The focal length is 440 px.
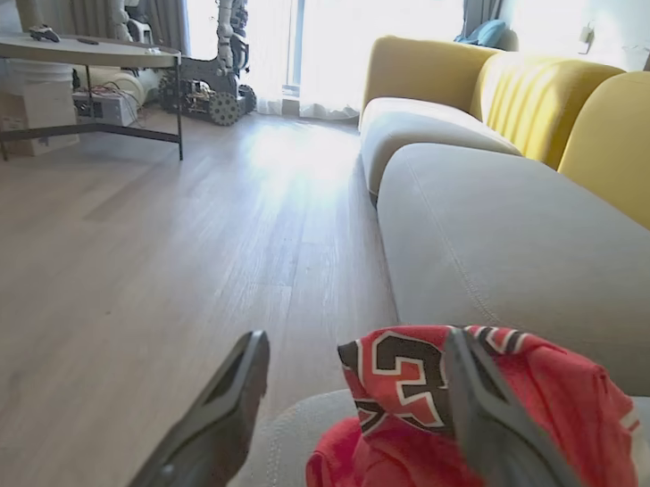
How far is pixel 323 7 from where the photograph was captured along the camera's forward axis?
3787 millimetres

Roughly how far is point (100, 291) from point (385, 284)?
0.810 m

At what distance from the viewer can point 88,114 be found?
8.911 feet

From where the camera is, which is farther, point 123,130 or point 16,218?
point 123,130

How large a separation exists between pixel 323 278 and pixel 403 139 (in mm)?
715

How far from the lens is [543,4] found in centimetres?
279.7

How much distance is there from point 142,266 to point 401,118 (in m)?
1.245

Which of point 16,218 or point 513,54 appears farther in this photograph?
point 513,54

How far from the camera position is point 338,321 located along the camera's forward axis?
1.182 metres

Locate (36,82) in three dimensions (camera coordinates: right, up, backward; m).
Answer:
(-1.290, 0.713, -2.160)

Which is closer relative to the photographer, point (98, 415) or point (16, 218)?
point (98, 415)

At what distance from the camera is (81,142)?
251.5cm

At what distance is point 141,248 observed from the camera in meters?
1.466

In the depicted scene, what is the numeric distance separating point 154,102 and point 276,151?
1408mm

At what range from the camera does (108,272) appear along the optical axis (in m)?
1.303

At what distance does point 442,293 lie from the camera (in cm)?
75.6

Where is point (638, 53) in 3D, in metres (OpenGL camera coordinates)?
(1.244, 0.758, -1.776)
